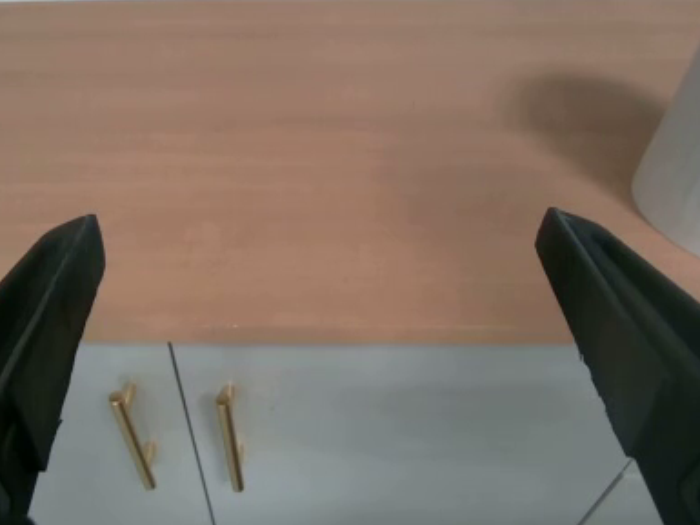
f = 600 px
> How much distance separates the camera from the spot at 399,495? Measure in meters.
0.634 m
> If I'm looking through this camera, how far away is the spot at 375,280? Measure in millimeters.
427 mm
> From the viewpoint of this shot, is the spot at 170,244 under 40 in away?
yes
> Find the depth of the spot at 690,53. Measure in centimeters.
73.6 cm
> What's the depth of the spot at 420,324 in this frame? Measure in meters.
0.401 m
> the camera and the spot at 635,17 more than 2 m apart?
no
